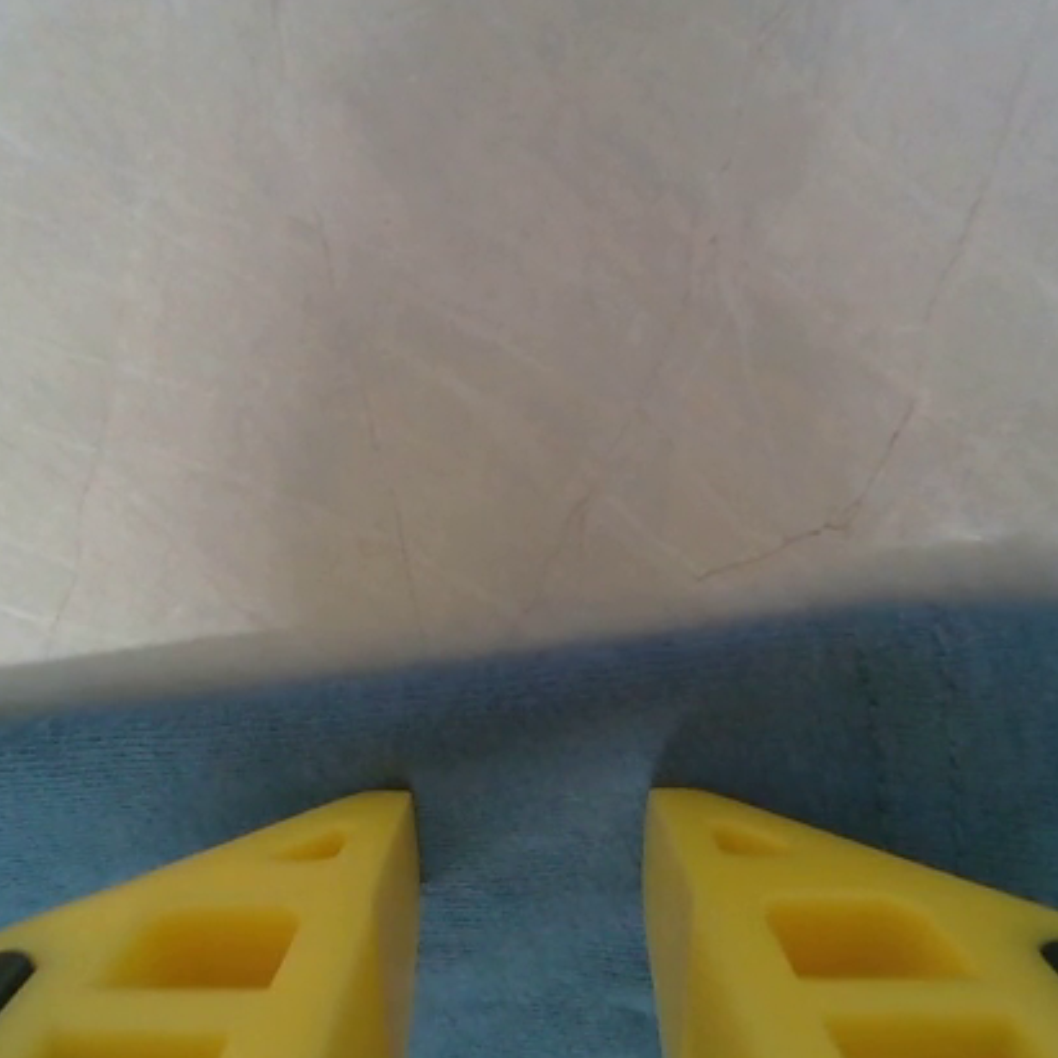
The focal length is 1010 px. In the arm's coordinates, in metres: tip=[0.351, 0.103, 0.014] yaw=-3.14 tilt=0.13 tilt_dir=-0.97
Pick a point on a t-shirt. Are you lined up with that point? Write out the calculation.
T-shirt: pixel (935, 729)
Where the gripper would land: (526, 843)
Gap right in the image ~ 0.033 m
Gap up in the image ~ 0.016 m
Image right, in the arm's axes = (cos(yaw), sin(yaw)) = (cos(-3.14), sin(-3.14)) = (-1.000, -0.002)
Image up, in the arm's axes = (-sin(yaw), cos(yaw)) = (0.002, -1.000)
Move = gap right * image right + gap up * image up = 0.033 * (-1.000, -0.002) + 0.016 * (0.002, -1.000) = (-0.033, -0.016) m
Goal = tip + move = (0.351, 0.103) + (-0.033, -0.016) = (0.318, 0.087) m
Distance to move = sqrt((-0.033)**2 + (-0.016)**2) = 0.037 m
Lined up (within 0.02 m)? 0.037 >= 0.02, so no
